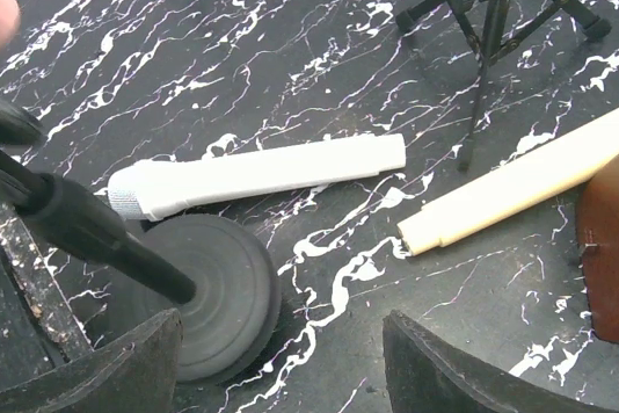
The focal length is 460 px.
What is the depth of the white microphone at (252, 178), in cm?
35.5
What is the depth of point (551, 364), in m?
0.278
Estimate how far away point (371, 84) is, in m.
0.389
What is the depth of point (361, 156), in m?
0.337
